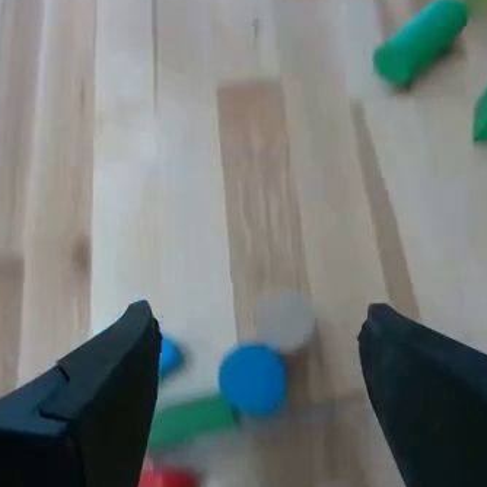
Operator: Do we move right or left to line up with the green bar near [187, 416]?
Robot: left
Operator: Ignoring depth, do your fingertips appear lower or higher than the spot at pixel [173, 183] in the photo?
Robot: lower
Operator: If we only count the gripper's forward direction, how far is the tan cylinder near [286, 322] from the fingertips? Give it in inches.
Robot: 3.7 inches
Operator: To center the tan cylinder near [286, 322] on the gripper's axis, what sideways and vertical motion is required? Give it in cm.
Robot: right: 2.2 centimeters, down: 5.1 centimeters
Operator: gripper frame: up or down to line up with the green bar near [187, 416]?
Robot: down
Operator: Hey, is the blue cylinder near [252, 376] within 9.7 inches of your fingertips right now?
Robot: yep
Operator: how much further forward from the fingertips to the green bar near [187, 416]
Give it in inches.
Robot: 4.1 inches
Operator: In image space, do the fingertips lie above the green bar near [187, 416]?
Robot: yep
